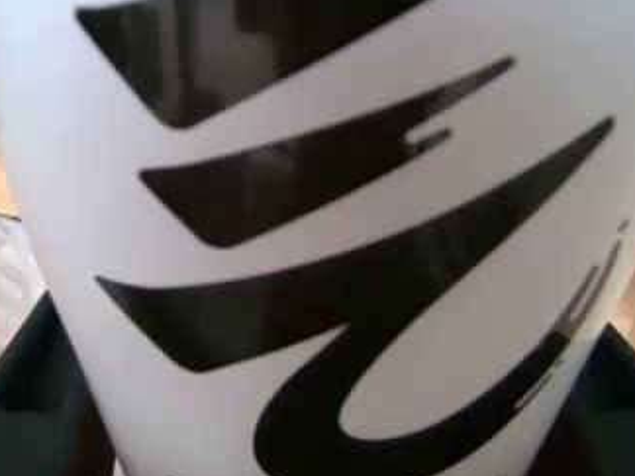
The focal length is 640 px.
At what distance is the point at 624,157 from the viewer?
0.184 feet

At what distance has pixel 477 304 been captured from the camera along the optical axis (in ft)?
0.194

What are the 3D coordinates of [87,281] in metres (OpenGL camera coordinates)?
(-0.022, -0.004, -0.060)

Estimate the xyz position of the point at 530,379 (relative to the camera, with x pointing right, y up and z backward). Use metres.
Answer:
(0.022, -0.014, -0.068)

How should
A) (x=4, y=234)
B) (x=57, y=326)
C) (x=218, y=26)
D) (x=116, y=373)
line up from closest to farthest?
1. (x=218, y=26)
2. (x=116, y=373)
3. (x=57, y=326)
4. (x=4, y=234)

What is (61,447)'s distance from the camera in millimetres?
72

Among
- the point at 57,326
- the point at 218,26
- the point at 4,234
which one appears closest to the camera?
the point at 218,26

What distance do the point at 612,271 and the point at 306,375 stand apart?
0.102 feet

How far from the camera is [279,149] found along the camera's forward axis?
49 mm

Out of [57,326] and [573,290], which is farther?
[57,326]

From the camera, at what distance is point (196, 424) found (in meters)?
0.066

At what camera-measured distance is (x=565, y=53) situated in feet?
0.160

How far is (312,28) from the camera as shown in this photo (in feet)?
0.146

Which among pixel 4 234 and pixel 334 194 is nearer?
pixel 334 194

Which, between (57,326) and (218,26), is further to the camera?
(57,326)

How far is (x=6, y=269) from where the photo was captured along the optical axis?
376mm

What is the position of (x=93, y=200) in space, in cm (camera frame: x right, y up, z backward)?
(-2.0, 0.3, -5.4)

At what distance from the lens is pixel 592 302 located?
66 millimetres

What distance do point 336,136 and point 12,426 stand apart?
5.5 cm

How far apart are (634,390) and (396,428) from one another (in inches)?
1.58
